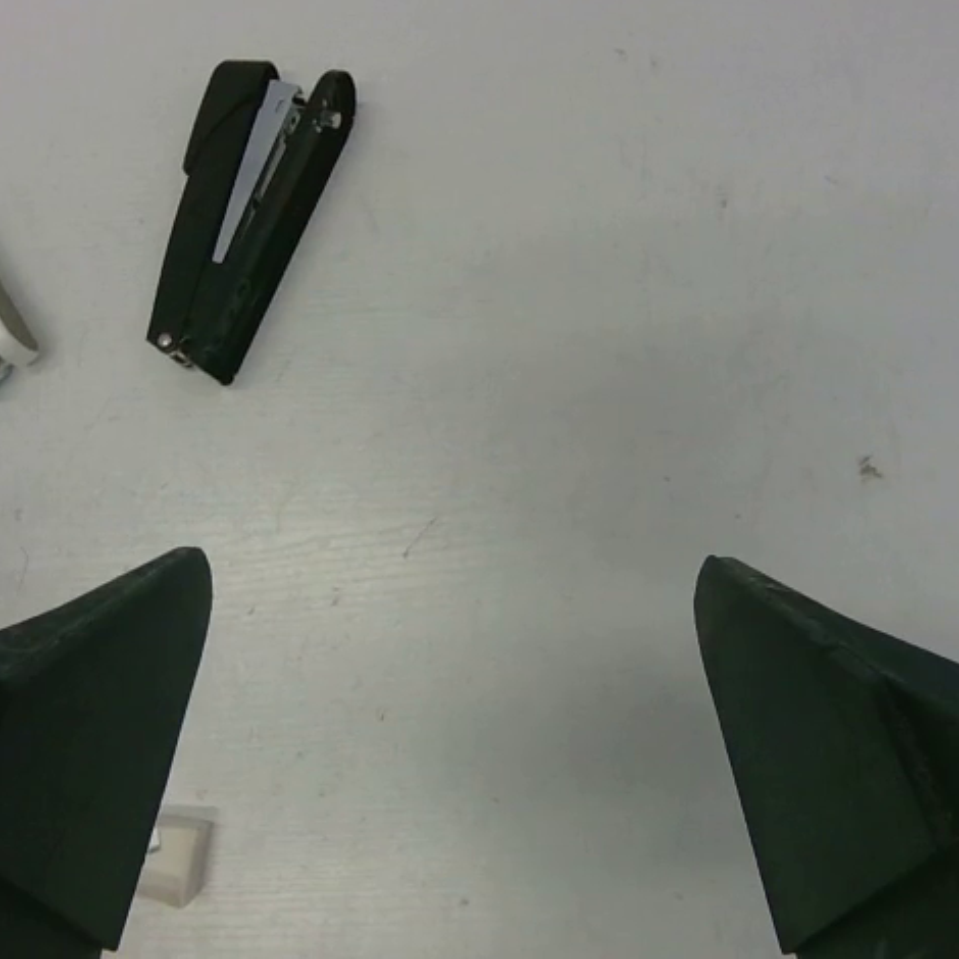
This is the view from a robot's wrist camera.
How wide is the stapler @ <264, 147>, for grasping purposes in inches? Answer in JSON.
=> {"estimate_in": 2.2}
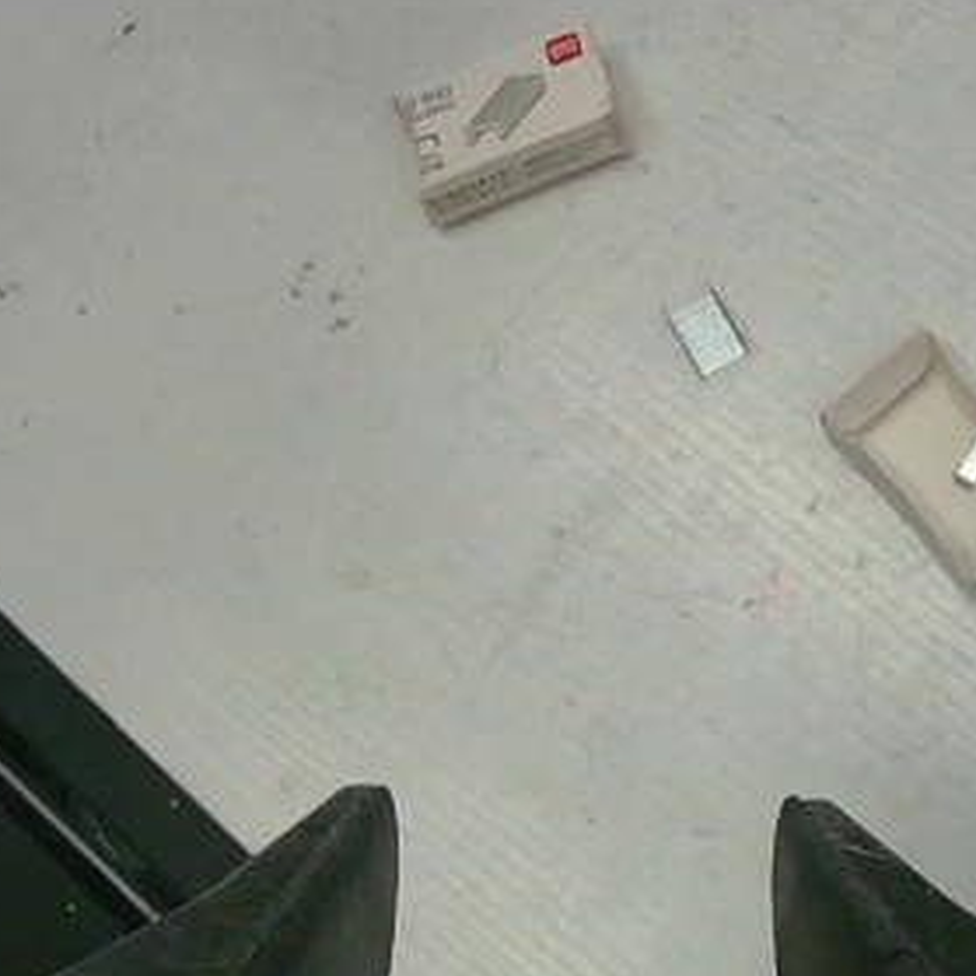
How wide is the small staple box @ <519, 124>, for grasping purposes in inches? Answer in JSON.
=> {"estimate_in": 1.2}
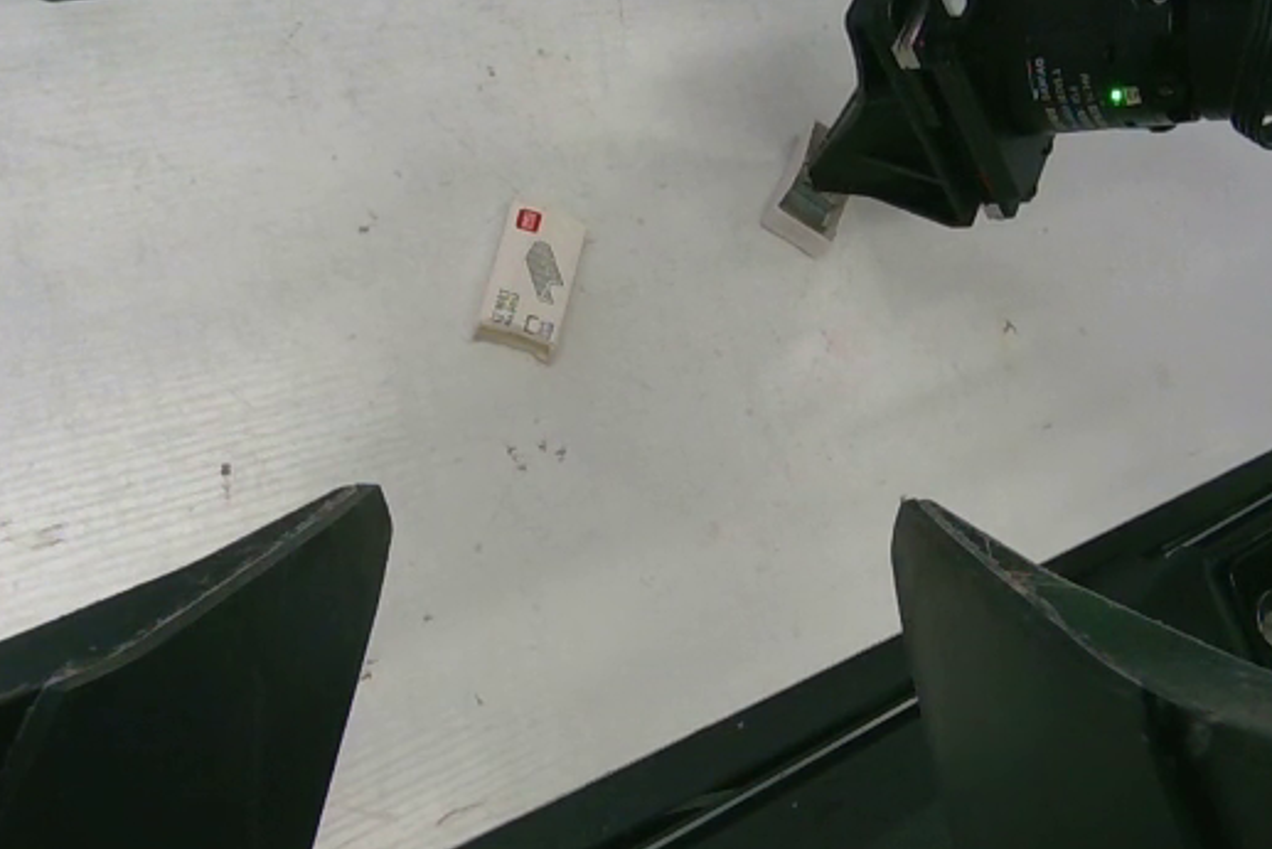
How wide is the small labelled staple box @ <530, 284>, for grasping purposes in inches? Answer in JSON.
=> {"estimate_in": 1.1}
